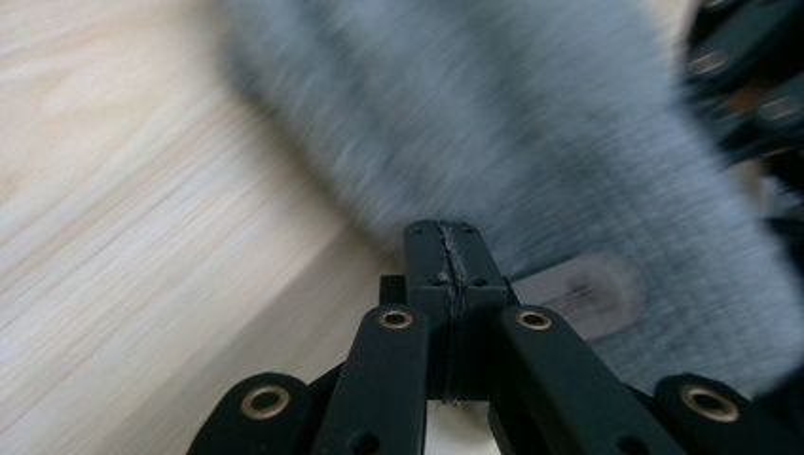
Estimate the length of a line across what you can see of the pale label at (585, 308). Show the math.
True span ≈ 1.9 cm
Endpoints: (566, 260), (597, 337)
Span in pixels = √((597 − 566)² + (337 − 260)²) = 83 px
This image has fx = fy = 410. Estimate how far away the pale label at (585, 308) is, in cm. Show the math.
Distance = focal length × true span ÷ span in pixels = 410 × 1.9 ÷ 83 = 9.4 cm
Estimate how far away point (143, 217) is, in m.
0.113
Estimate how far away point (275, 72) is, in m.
0.131
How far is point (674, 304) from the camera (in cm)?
10.5
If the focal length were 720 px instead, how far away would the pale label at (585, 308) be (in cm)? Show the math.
Distance = focal length × true span ÷ span in pixels = 720 × 1.9 ÷ 83 = 16.5 cm
